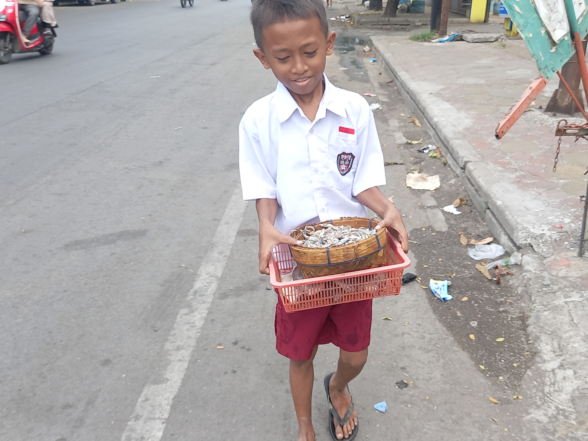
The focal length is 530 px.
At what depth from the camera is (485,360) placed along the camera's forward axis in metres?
2.57

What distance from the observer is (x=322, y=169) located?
1837 mm

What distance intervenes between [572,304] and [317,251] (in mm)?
1889

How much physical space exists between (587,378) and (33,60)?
10.8m

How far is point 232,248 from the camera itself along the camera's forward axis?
378cm

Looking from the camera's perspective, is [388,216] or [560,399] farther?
[560,399]

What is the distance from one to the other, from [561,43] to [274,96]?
174cm

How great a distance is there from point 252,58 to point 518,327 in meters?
9.29

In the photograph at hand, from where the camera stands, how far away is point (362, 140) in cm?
190

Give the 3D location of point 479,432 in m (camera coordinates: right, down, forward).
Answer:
(0.77, 0.88, 2.15)

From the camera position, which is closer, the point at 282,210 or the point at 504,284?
the point at 282,210

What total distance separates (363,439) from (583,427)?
0.90m

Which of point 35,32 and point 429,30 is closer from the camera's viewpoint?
point 35,32

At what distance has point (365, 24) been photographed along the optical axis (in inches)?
693

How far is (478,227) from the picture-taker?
3.92 m

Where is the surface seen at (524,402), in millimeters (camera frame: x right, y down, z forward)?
(1020, 804, 2283)

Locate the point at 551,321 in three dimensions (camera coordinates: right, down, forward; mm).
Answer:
(1350, 532, 2698)

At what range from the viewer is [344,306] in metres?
1.94

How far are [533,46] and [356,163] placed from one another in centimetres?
138

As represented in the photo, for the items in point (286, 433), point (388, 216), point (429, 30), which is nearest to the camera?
point (388, 216)

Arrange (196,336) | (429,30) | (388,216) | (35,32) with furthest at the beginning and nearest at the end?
(429,30) > (35,32) > (196,336) > (388,216)

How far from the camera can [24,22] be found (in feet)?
33.7

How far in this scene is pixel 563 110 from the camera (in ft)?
19.1
